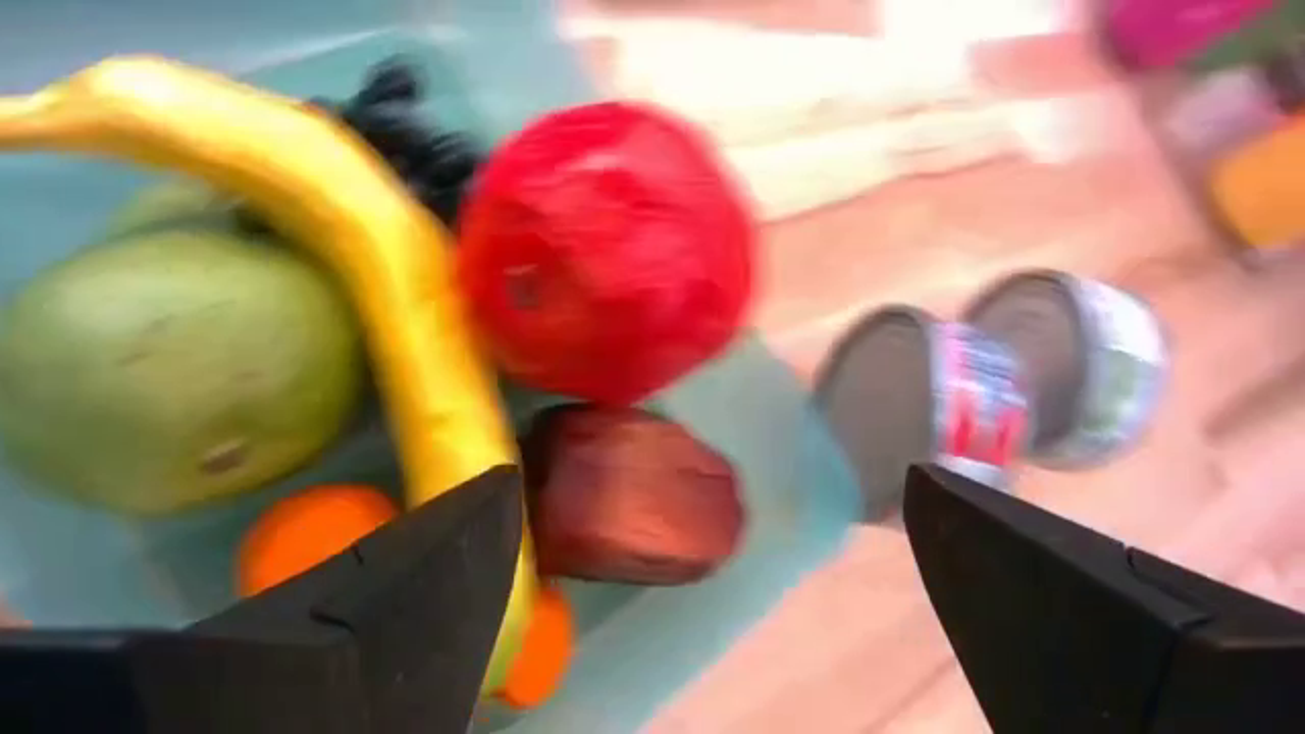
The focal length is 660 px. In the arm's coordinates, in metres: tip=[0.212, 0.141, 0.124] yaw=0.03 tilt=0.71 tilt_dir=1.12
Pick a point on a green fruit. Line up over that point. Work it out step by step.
Green fruit: pixel (174, 368)
Where the gripper would land: (581, 515)
Error right in the picture: about -0.102 m
Error up in the picture: about 0.031 m
Picture right, in the arm's axes = (cos(yaw), sin(yaw)) = (cos(0.03), sin(0.03)) = (1.000, 0.030)
Picture up, in the arm's axes = (-sin(yaw), cos(yaw)) = (-0.030, 1.000)
Move = error right * picture right + error up * picture up = -0.102 * (1.000, 0.030) + 0.031 * (-0.030, 1.000) = (-0.103, 0.028) m
Target = tip + move = (0.212, 0.141) + (-0.103, 0.028) = (0.109, 0.169) m
Distance to move = sqrt((-0.103)^2 + 0.028^2) = 0.107 m
Lined up to begin with (within 0.02 m)? 0.107 >= 0.02, so no
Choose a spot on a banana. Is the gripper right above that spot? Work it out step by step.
Banana: pixel (359, 235)
Where the gripper would land: (581, 515)
Error right in the picture: about -0.066 m
Error up in the picture: about 0.070 m
Picture right, in the arm's axes = (cos(yaw), sin(yaw)) = (cos(0.03), sin(0.03)) = (1.000, 0.030)
Picture up, in the arm's axes = (-sin(yaw), cos(yaw)) = (-0.030, 1.000)
Move = error right * picture right + error up * picture up = -0.066 * (1.000, 0.030) + 0.070 * (-0.030, 1.000) = (-0.068, 0.068) m
Target = tip + move = (0.212, 0.141) + (-0.068, 0.068) = (0.144, 0.209) m
Distance to move = sqrt((-0.068)^2 + 0.068^2) = 0.096 m
Lined up (within 0.02 m)? 0.096 >= 0.02, so no
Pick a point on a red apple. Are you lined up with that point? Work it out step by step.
Red apple: pixel (604, 247)
Where the gripper would land: (581, 515)
Error right in the picture: about -0.010 m, ignoring height (the point only appears right of the landing spot because of the viewpoint)
Error up in the picture: about 0.058 m
Picture right, in the arm's axes = (cos(yaw), sin(yaw)) = (cos(0.03), sin(0.03)) = (1.000, 0.030)
Picture up, in the arm's axes = (-sin(yaw), cos(yaw)) = (-0.030, 1.000)
Move = error right * picture right + error up * picture up = -0.010 * (1.000, 0.030) + 0.058 * (-0.030, 1.000) = (-0.012, 0.058) m
Target = tip + move = (0.212, 0.141) + (-0.012, 0.058) = (0.200, 0.199) m
Distance to move = sqrt((-0.012)^2 + 0.058^2) = 0.059 m
Lined up (within 0.02 m)? 0.059 >= 0.02, so no
